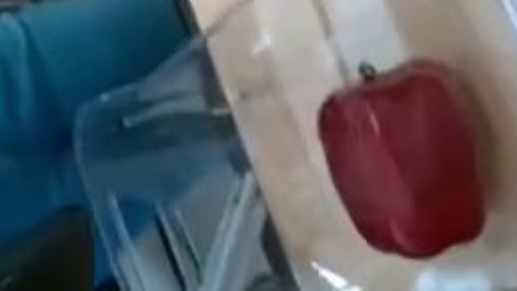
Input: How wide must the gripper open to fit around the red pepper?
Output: 0.063 m
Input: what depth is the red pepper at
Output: 0.255 m
